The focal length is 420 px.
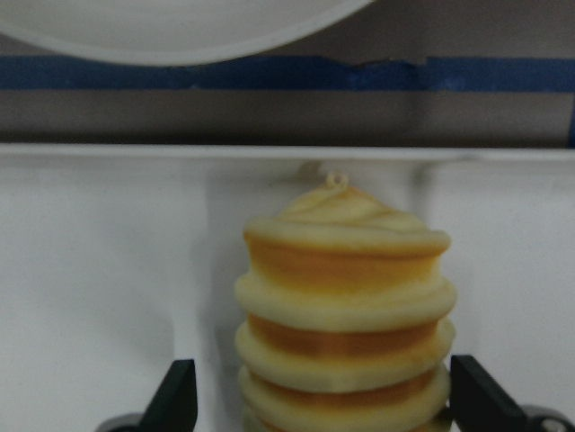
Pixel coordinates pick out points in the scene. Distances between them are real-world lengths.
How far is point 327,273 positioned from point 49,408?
13.3cm

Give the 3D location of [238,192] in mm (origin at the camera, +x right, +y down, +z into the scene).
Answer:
(-17, -8, 136)

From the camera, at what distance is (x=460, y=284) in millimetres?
145

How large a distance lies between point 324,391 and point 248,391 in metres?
0.027

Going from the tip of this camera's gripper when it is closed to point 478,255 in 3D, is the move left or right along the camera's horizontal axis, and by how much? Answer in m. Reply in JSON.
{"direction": "right", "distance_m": 0.052}

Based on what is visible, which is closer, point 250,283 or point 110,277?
point 250,283

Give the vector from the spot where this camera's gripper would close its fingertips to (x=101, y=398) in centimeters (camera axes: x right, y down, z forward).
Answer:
(-8.4, 1.3, 0.0)

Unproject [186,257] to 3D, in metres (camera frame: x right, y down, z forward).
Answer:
(-0.035, 0.014, 0.144)

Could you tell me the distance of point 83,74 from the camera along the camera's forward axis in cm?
12.8

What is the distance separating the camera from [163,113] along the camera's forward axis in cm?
13.1

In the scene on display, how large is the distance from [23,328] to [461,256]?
0.158 meters

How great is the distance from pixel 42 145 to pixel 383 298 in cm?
11.1

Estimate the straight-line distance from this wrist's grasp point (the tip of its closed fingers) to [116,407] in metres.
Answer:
0.081

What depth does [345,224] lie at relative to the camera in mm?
107

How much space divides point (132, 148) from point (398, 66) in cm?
8.4

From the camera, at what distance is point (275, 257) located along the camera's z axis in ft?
0.359

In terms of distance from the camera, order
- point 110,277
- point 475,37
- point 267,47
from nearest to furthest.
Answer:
point 267,47 → point 475,37 → point 110,277

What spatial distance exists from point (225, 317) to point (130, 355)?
0.039 m

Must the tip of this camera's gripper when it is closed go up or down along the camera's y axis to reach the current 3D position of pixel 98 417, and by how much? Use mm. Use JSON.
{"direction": "down", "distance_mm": 21}

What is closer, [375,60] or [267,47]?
[267,47]

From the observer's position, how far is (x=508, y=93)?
0.127 m

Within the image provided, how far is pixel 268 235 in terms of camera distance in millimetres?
109

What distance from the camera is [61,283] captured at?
0.483 ft

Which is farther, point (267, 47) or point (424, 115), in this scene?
point (424, 115)

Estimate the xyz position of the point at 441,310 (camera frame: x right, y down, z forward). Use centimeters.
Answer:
(4.0, 2.5, 11.0)

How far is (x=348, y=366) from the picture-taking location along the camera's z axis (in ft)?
0.349

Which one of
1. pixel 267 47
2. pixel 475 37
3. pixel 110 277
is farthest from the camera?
pixel 110 277
